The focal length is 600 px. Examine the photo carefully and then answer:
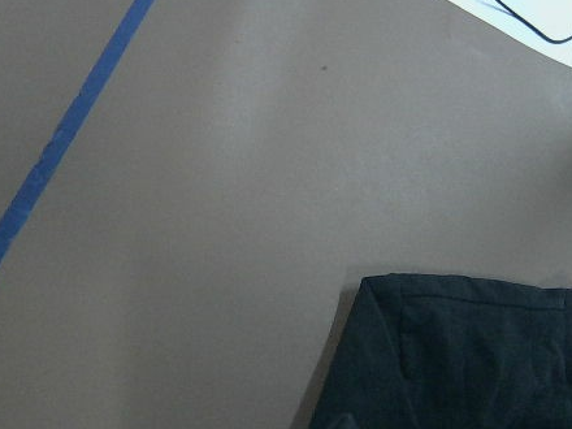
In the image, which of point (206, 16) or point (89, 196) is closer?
point (89, 196)

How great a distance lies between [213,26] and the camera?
371mm

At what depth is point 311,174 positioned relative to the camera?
0.36m

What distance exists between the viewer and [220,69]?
363 millimetres

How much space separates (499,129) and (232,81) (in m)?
0.20

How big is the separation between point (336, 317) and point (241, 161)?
103mm

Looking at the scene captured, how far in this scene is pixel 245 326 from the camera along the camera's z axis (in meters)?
0.32

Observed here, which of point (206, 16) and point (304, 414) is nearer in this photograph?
point (304, 414)

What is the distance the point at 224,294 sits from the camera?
319 millimetres

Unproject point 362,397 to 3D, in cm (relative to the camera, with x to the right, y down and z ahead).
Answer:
(4.0, 9.6, 32.5)

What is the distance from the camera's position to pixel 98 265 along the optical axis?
0.30 m

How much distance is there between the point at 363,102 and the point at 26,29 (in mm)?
208

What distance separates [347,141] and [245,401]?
169mm

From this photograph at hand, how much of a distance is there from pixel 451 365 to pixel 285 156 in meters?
0.15

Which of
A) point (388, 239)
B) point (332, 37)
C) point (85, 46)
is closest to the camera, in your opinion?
point (85, 46)

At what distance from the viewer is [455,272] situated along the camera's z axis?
378 millimetres

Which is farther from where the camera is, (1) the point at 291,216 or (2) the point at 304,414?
(1) the point at 291,216

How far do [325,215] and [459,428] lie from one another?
0.450 ft

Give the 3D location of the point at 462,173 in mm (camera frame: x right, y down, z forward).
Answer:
(118, -28, 406)

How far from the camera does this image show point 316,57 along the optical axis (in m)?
0.39

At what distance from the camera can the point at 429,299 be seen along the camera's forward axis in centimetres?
35.7

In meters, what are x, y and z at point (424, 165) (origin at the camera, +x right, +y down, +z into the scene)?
(0.091, -0.032, 0.396)

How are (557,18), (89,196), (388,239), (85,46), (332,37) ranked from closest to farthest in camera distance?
(89,196) → (85,46) → (388,239) → (332,37) → (557,18)
